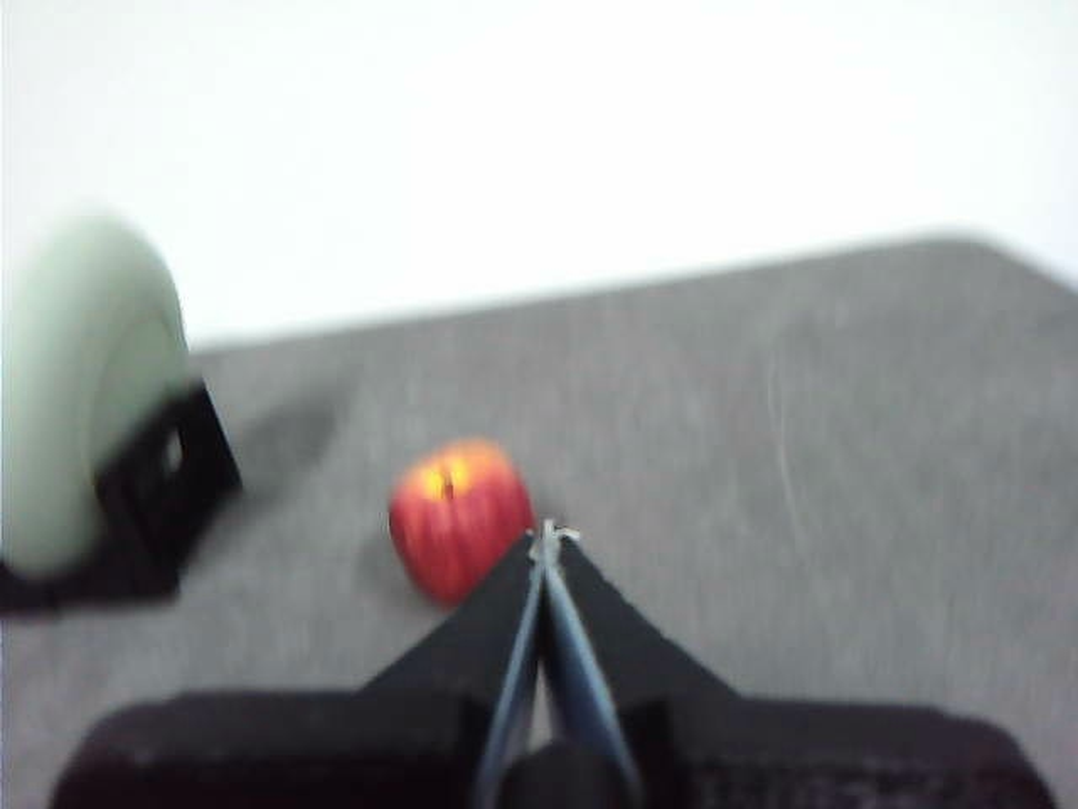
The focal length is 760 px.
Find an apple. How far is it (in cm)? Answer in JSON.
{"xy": [458, 514], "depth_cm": 36.7}
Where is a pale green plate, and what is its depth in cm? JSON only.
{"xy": [76, 388], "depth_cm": 37.2}
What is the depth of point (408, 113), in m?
0.705
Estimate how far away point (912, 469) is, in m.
0.430
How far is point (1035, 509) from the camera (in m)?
0.385
